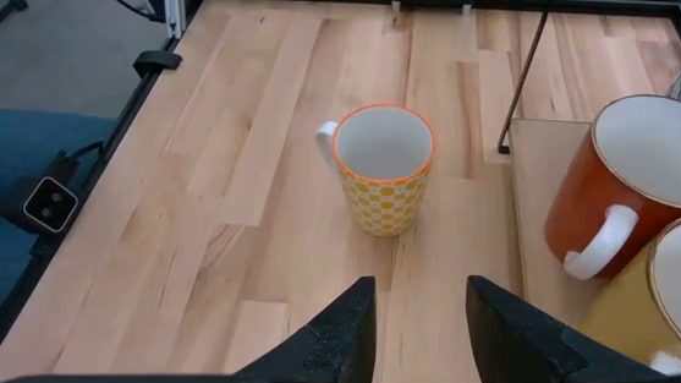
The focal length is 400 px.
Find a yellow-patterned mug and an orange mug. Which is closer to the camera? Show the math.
Yellow-patterned mug: at (375, 146), depth ≈ 36.5 cm
Orange mug: at (662, 169), depth ≈ 23.7 cm
Compare the depths: 23.7 < 36.5
Closer to the camera: orange mug
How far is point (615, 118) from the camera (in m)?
0.259
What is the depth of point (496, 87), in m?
0.517
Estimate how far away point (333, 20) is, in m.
0.594
